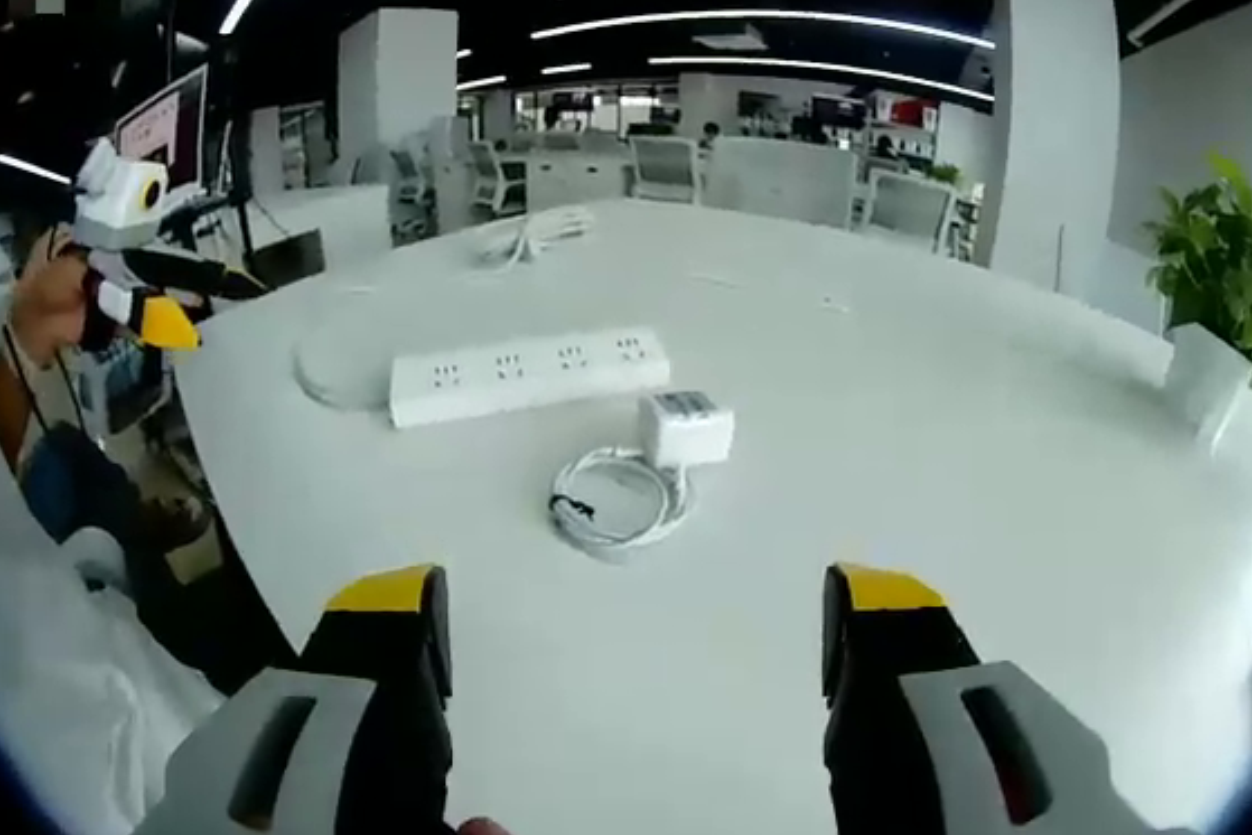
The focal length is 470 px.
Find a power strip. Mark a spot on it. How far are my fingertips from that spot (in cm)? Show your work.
Where the fingertips would meet: pixel (675, 563), depth ~ 12.8 cm
Power strip: pixel (444, 386), depth ~ 30.3 cm
Forward = object depth - fingertip depth = 30.3 - 12.8 = 17.5 cm
Right of the fingertips ~ -14.1 cm
Down from the fingertips ~ -4.5 cm
Distance = sqrt(forward**2 + right**2 + down**2) = sqrt(17.5**2 + (-14.1)**2 + (-4.5)**2) = 22.9 cm
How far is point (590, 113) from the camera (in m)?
5.05
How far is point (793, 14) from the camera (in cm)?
369.5
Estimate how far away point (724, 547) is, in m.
0.22
